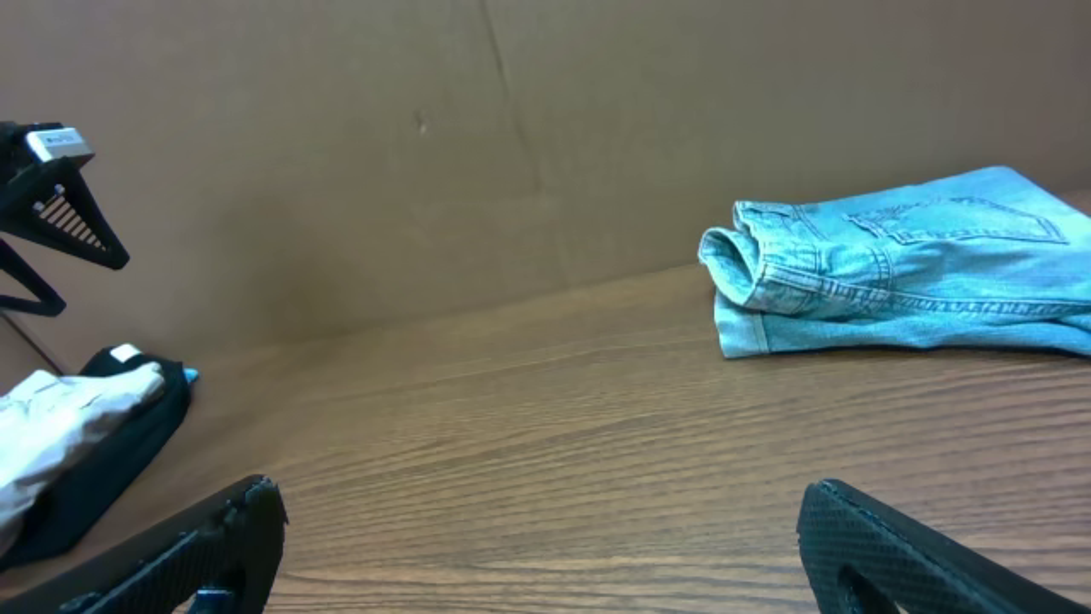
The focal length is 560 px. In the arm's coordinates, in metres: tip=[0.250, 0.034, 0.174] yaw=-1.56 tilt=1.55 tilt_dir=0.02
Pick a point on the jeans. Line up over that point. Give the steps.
Jeans: at (945, 261)
Going straight down, the gripper lands: below the image
Offset right in the image ≈ 0.250 m
Offset up in the image ≈ 0.291 m
Image right, in the arm's axes = (cos(yaw), sin(yaw)) = (cos(-1.56), sin(-1.56)) = (0.011, -1.000)
Image up, in the arm's axes = (-sin(yaw), cos(yaw)) = (1.000, 0.011)
Move = offset right · image right + offset up · image up = 0.250 · (0.011, -1.000) + 0.291 · (1.000, 0.011) = (0.294, -0.247) m
Goal = tip + move = (0.250, 0.034) + (0.294, -0.247) = (0.544, -0.213) m
Length of the move = √(0.294² + (-0.247)²) = 0.384 m
Lined up before moving (within 0.02 m)? 0.384 ≥ 0.02, so no
